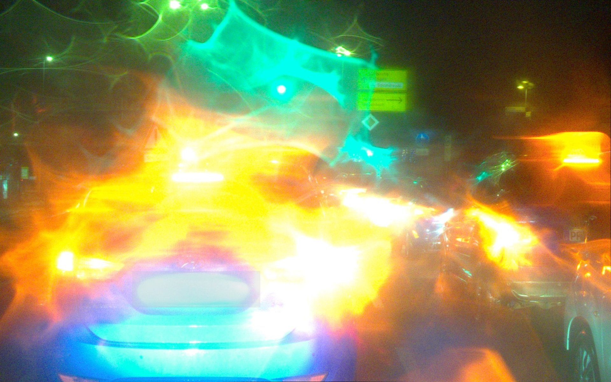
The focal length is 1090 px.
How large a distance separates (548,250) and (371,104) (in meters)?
40.2

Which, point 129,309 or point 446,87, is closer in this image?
point 129,309

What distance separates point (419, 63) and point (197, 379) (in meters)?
45.1

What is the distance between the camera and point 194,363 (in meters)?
5.53

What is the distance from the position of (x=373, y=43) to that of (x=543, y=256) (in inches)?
1593

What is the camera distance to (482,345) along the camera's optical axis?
9.81 metres

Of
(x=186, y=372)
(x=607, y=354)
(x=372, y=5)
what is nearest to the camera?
(x=186, y=372)

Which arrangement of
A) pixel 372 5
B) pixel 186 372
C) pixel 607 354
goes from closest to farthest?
1. pixel 186 372
2. pixel 607 354
3. pixel 372 5

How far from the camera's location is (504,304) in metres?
9.84

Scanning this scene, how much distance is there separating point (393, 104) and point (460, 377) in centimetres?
4223

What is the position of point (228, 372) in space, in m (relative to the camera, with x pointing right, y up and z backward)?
(-0.38, -0.93, -5.53)

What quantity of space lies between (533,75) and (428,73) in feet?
15.8

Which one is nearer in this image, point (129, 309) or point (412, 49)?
point (129, 309)

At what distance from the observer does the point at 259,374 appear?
18.2 ft

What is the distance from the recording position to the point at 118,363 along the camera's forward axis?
5544 mm

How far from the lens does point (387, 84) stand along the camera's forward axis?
4976 centimetres

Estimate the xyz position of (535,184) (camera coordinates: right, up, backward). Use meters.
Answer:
(2.09, 0.02, -9.82)

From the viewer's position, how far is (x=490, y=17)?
49038mm

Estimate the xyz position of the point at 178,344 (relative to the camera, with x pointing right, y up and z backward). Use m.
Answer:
(-0.64, -0.80, -5.57)

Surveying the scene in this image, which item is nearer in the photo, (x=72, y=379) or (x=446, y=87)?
(x=72, y=379)

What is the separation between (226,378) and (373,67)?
44810mm

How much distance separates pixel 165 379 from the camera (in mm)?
5524

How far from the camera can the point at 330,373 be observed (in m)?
5.62
